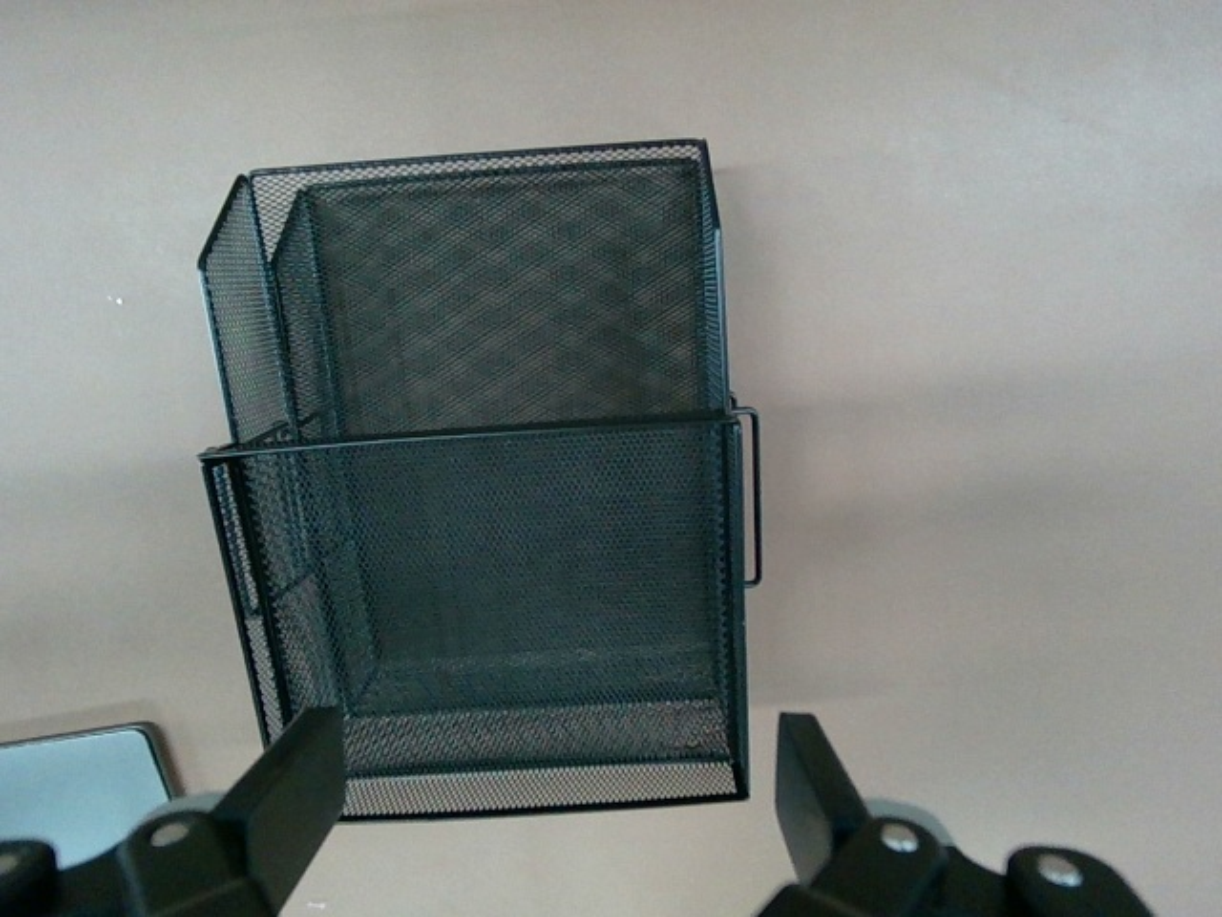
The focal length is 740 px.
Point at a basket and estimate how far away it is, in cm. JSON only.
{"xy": [478, 478], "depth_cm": 49.1}
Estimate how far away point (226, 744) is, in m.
0.543
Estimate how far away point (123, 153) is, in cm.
44.8
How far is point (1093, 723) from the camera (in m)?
0.532
